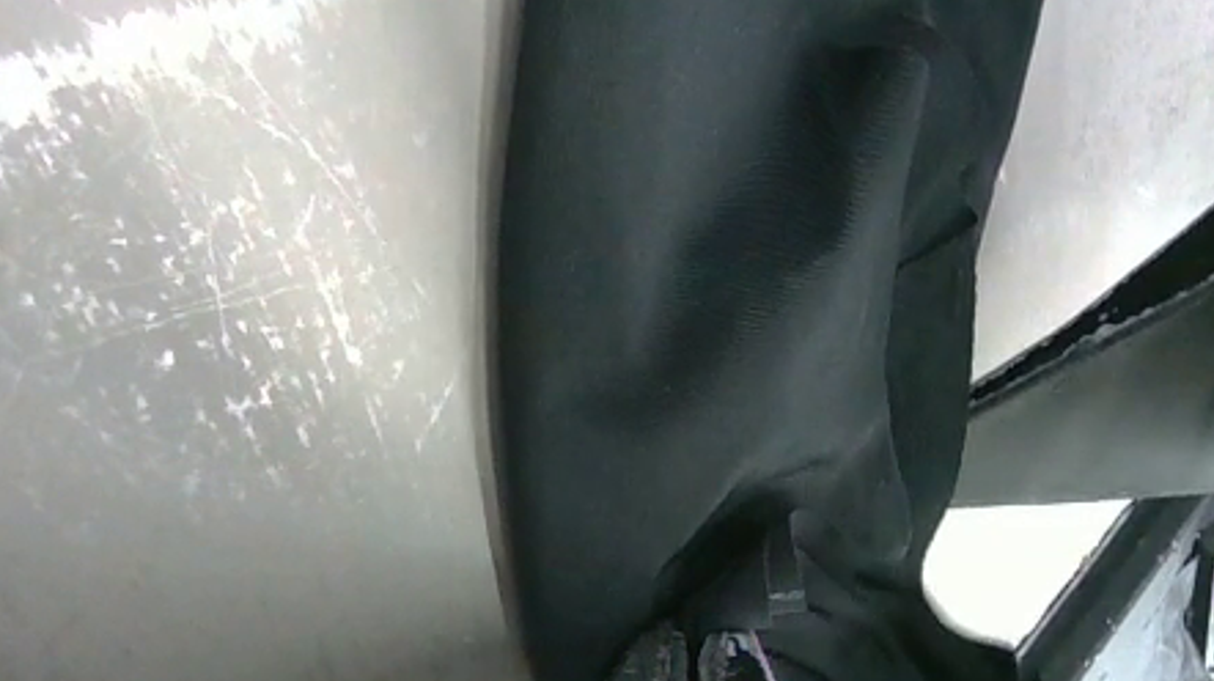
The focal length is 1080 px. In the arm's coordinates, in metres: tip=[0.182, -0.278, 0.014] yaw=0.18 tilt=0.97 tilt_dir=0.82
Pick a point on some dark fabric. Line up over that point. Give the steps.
Dark fabric: at (778, 34)
Where the gripper would land: (653, 626)
Offset right in the picture ≈ 0.014 m
Offset up in the picture ≈ 0.079 m
Picture right, in the arm's axes = (cos(yaw), sin(yaw)) = (cos(0.18), sin(0.18)) = (0.984, 0.179)
Picture up, in the arm's axes = (-sin(yaw), cos(yaw)) = (-0.179, 0.984)
Move = offset right × picture right + offset up × picture up = 0.014 × (0.984, 0.179) + 0.079 × (-0.179, 0.984) = (0.000, 0.080) m
Target = tip + move = (0.182, -0.278) + (0.000, 0.080) = (0.182, -0.198) m
Distance to move = √(0.000² + 0.080²) = 0.080 m
Lined up before moving (within 0.02 m)? 0.080 ≥ 0.02, so no
